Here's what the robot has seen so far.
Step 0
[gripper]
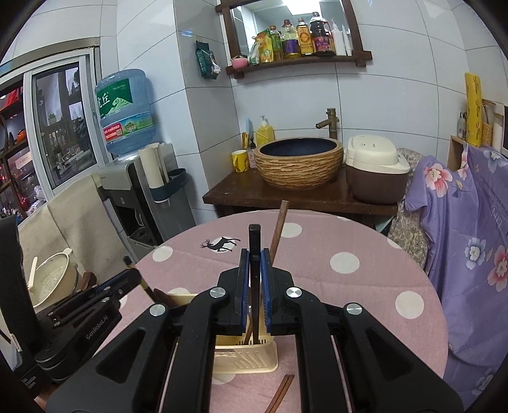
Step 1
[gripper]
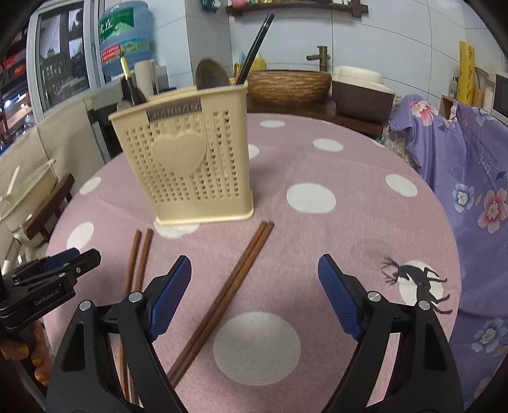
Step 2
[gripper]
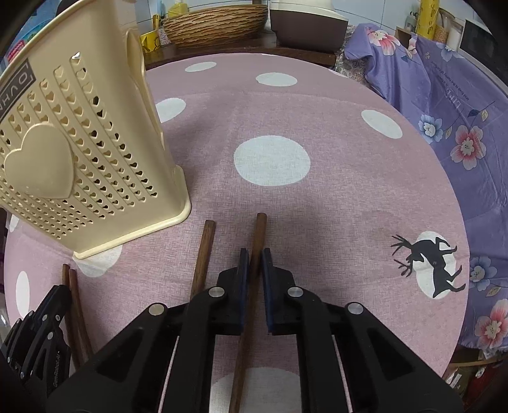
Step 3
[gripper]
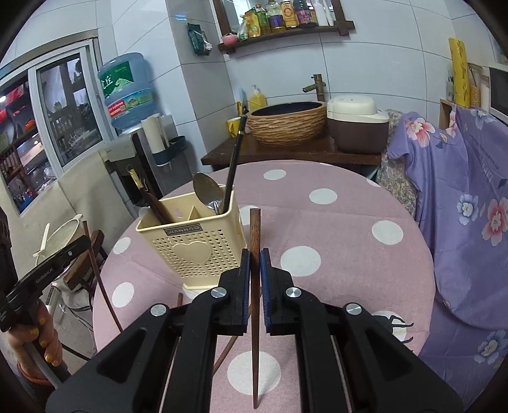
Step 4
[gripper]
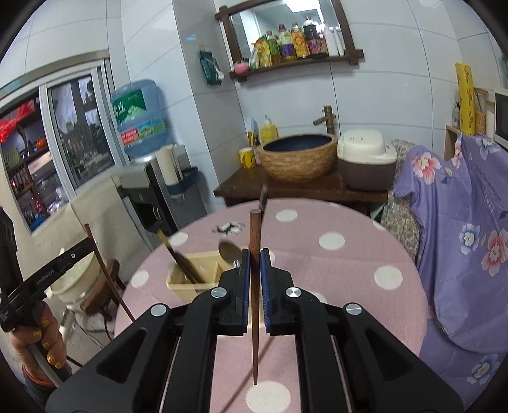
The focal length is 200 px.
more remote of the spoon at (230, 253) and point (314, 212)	Point (314, 212)
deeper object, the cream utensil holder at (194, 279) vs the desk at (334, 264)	The desk
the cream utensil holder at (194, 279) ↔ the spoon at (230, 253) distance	3.7 inches
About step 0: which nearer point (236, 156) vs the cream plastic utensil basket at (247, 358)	The cream plastic utensil basket at (247, 358)
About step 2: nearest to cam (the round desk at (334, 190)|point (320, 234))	Point (320, 234)
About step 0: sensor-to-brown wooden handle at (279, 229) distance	7.6 inches
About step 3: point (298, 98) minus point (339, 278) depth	27.5 inches
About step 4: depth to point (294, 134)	43.2 inches
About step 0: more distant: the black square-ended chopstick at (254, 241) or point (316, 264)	Point (316, 264)
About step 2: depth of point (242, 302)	2.9 inches
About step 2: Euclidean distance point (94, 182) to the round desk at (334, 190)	6.9 inches
